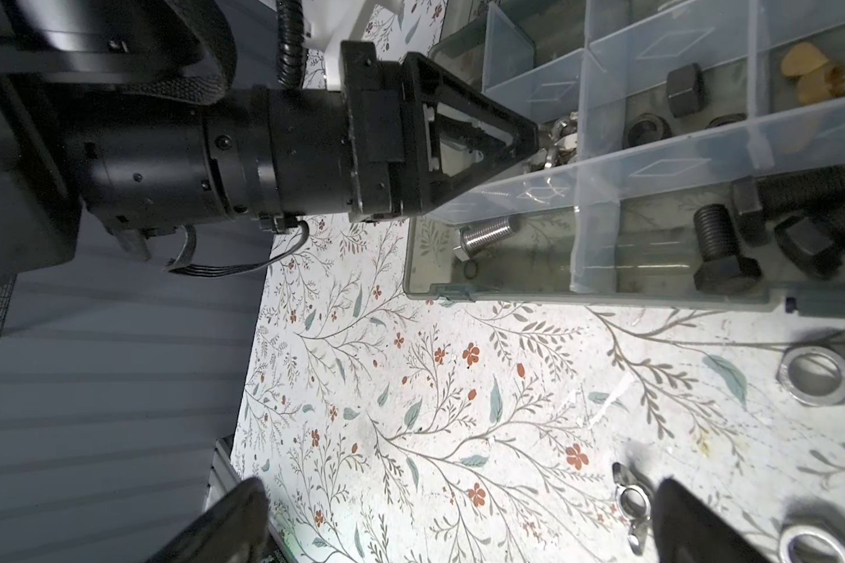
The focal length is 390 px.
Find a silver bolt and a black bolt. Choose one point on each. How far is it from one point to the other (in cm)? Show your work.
Silver bolt: pixel (478, 238), depth ≈ 29.7 cm
Black bolt: pixel (727, 274), depth ≈ 17.7 cm
Difference in the image plane ≈ 11.2 cm
Depth difference = 29.7 − 17.7 = 12.0 cm
Total distance = √(difference in the image plane² + depth difference²) = √(11.2² + 12.0²) = 16.4 cm
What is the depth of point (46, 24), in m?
0.121
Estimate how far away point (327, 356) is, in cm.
45.9
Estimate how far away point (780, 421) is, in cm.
17.7
